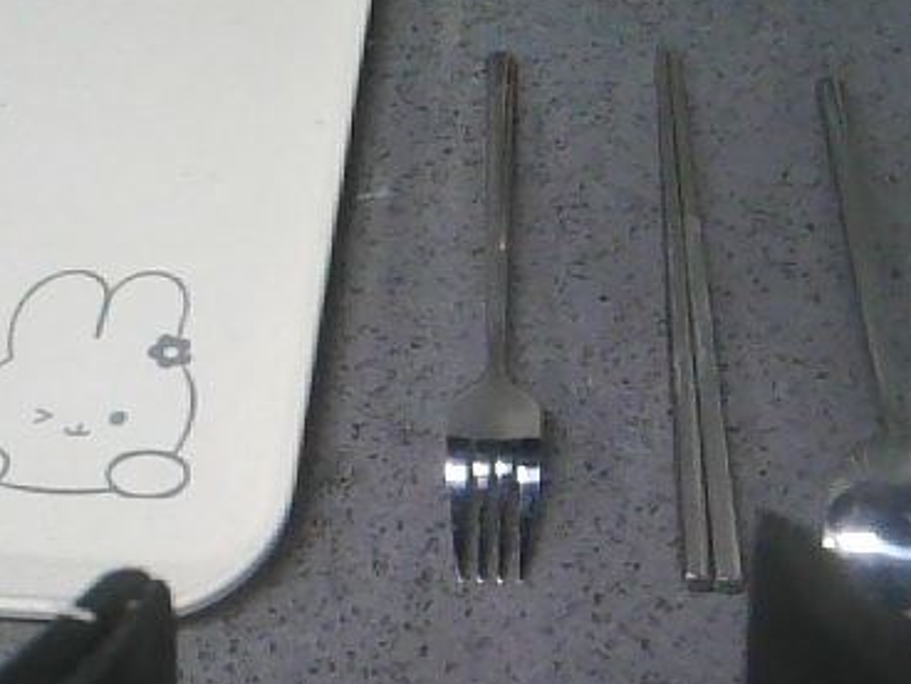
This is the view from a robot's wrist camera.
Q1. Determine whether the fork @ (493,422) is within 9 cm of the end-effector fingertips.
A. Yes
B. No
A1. B.

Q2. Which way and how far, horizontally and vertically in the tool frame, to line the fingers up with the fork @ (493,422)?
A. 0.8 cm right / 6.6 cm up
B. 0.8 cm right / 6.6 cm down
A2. B.

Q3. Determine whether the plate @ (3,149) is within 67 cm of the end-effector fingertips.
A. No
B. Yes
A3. B.

